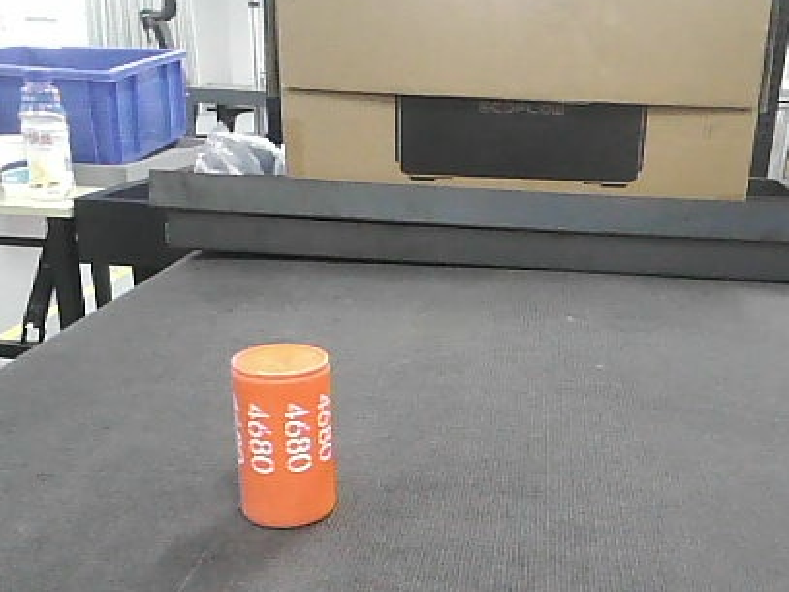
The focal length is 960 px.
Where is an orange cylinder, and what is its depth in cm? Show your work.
Pixel: (285, 439)
Opposite edges: (279, 343), (290, 527)
Apparent size = √((290 − 279)² + (527 − 343)²) = 184 px
Actual size ≈ 8.9 cm
Distance = focal length × actual size ÷ apparent size = 960 × 8.9 ÷ 184 = 46.4 cm
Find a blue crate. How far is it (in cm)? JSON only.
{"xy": [68, 88], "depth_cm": 149.2}
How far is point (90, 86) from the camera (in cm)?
149.1
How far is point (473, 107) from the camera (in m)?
0.934
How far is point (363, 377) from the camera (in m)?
0.667
